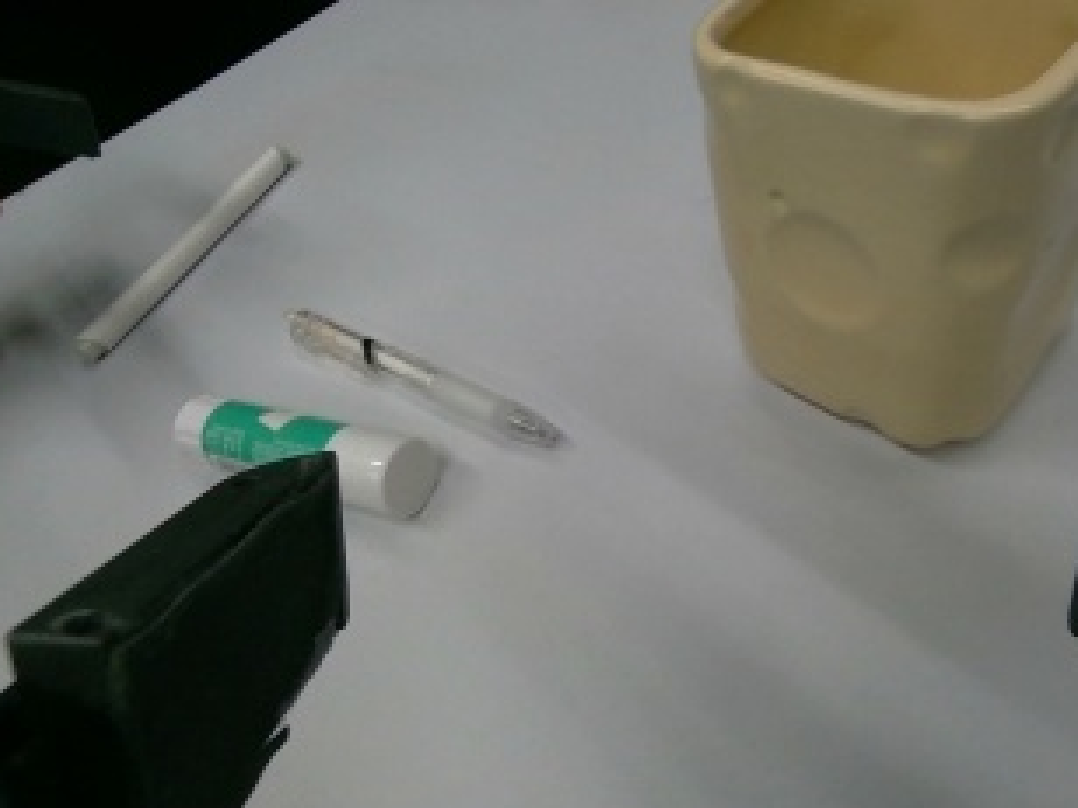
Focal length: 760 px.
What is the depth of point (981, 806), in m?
0.162
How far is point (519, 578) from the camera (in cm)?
22.4
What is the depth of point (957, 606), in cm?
18.8
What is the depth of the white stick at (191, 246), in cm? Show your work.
Physical span ≈ 14.5 cm
Opposite edges: (83, 355), (286, 153)
Span in the image = √((286 - 83)² + (355 - 153)²) = 286 px
Distance = focal length · physical span / span in the image = 760 · 14.5 / 286 = 38.5 cm
